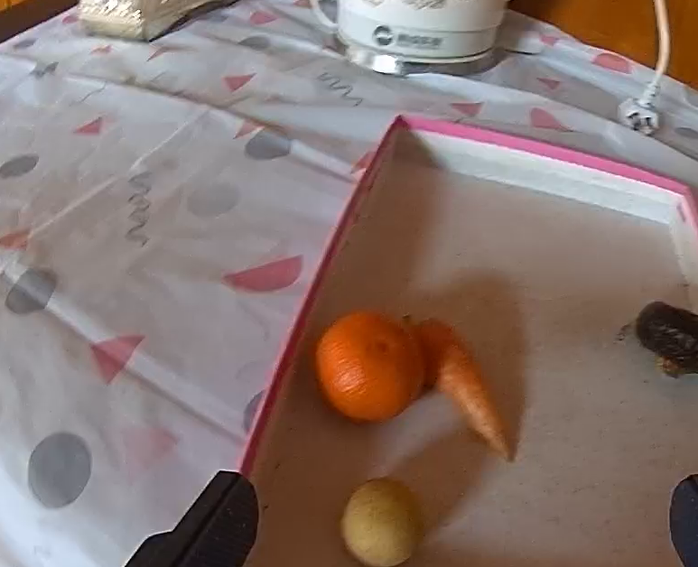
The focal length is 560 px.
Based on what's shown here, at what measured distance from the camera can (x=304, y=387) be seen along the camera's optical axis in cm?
20.9

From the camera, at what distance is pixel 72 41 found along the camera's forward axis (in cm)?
50.7

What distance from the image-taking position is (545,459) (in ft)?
0.628

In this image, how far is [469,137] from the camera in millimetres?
315

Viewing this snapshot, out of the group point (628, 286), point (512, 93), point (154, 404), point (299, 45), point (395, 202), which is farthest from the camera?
point (299, 45)

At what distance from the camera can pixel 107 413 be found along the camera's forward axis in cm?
20.1

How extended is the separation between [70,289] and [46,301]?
0.046ft

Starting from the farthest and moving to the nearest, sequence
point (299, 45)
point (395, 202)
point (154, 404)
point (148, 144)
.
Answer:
point (299, 45)
point (148, 144)
point (395, 202)
point (154, 404)

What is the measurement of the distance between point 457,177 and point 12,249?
0.262 metres

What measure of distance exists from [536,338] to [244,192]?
0.178 metres

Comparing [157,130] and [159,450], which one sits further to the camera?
[157,130]

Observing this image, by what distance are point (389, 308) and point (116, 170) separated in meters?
0.205

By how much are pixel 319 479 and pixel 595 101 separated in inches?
15.91

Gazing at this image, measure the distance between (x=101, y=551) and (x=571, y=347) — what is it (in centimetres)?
21.1

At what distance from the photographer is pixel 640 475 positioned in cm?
18.5

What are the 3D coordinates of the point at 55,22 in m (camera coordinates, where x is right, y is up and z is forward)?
(-0.382, 0.323, 0.568)

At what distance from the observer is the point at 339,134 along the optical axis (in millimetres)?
355

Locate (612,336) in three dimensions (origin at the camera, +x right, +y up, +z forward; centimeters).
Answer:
(12.2, -2.4, 23.7)

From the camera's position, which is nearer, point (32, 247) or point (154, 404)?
point (154, 404)

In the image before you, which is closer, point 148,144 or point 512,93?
point 148,144

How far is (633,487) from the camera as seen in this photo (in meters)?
0.181

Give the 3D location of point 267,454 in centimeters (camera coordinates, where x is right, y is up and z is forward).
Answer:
(-2.9, -5.6, 17.8)

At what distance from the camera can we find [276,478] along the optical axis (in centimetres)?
18.4
